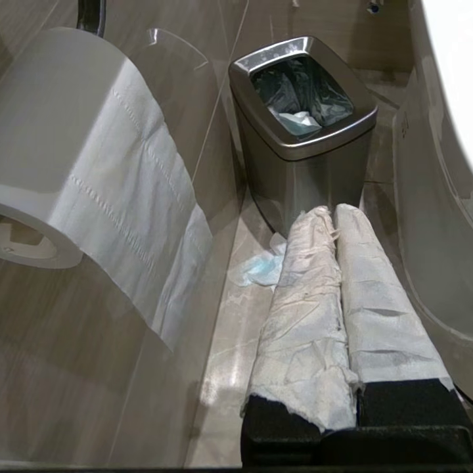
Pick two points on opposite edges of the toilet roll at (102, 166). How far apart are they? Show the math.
True size ≈ 11.0 cm
Edges: (51, 267), (145, 84)
Apparent size = sqrt((145 - 51)^2 + (267 - 84)^2) = 206 px
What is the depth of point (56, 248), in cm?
20.3
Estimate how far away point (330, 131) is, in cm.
61.0
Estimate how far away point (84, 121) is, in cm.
19.9
